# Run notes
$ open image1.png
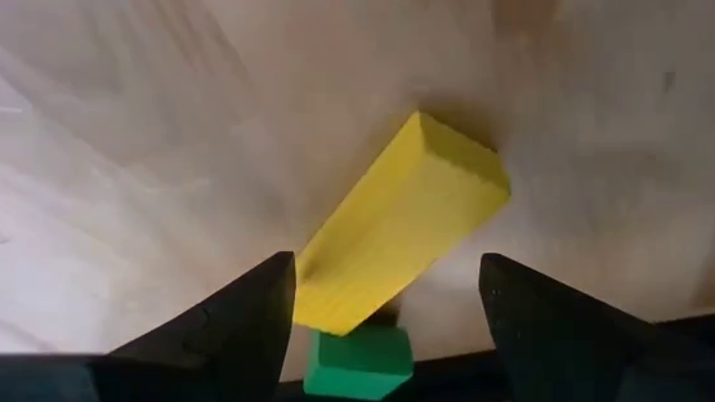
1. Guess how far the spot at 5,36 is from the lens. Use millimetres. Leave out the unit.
73
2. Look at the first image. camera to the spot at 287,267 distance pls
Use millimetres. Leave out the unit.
96
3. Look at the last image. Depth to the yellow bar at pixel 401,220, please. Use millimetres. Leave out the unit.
92
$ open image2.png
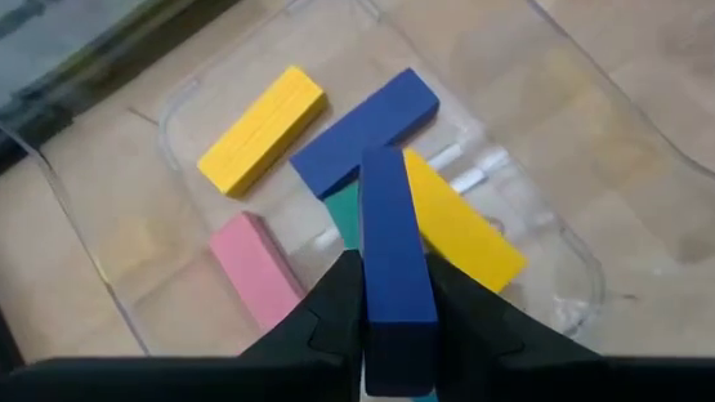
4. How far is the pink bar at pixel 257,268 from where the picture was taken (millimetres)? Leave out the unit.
201
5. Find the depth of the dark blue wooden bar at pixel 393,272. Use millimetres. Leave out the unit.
88
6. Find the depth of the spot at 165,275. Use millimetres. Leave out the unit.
222
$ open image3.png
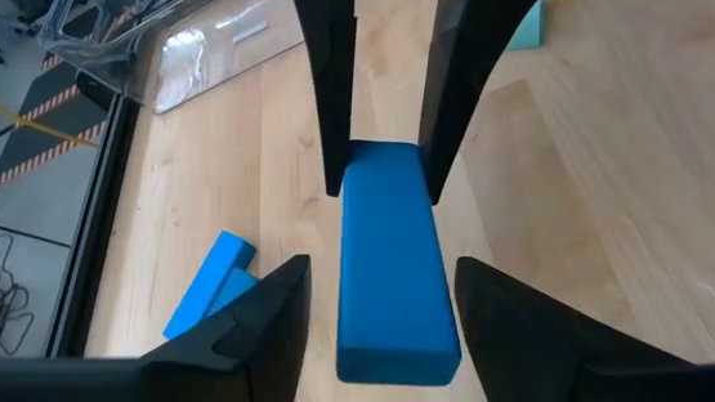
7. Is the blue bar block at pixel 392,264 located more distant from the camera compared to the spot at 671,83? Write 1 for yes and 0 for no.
0
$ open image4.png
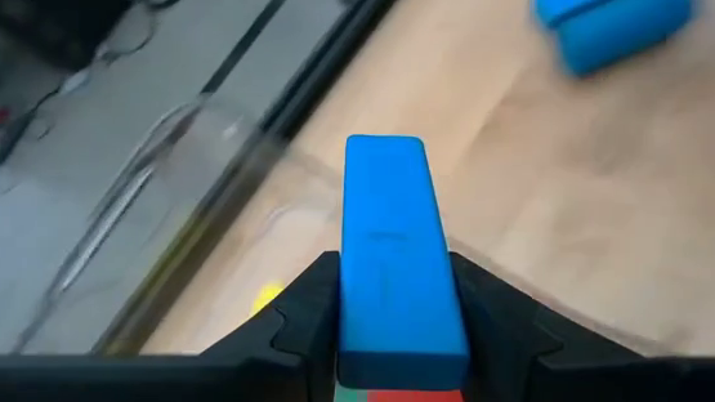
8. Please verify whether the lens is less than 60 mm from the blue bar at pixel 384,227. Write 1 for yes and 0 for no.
0
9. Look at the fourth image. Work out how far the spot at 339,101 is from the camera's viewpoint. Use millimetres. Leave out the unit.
303
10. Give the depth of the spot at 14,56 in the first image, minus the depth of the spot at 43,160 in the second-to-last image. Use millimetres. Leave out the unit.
-2386
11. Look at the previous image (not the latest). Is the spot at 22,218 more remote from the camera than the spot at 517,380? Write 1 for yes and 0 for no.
1
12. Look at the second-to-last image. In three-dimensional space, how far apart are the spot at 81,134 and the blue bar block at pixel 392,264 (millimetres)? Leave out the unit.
2818
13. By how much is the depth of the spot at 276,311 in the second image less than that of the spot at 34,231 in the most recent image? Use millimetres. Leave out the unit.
1488
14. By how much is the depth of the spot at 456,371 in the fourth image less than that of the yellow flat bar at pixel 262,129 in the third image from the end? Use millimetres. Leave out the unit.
131
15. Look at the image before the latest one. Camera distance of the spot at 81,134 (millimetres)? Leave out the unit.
2374
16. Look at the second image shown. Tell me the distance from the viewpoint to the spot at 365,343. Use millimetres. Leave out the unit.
80
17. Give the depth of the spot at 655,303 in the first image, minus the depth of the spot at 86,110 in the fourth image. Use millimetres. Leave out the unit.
-1689
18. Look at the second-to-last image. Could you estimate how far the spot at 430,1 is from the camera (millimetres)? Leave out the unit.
314
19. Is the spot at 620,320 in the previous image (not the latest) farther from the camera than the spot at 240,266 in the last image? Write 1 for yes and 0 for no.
0
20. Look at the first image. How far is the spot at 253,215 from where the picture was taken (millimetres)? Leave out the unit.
107
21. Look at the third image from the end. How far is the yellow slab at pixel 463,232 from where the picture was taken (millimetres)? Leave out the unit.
188
